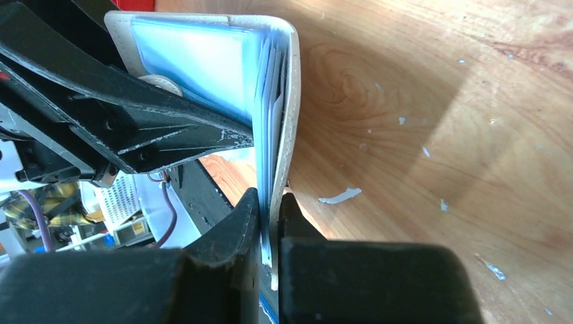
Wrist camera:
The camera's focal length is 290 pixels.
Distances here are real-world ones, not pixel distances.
spatial distance the point at (241, 271) to the point at (325, 30):
102 millimeters.
the point at (424, 81) distance to camera:
98 millimeters.
camera range to the point at (241, 271):
79 millimeters.
spatial distance the point at (550, 147) to the point at (424, 81):
39 millimeters.
deeper object, the point at (211, 190) vs the point at (550, 147):
The point at (211, 190).
distance camera to the point at (463, 161):
96 millimeters.
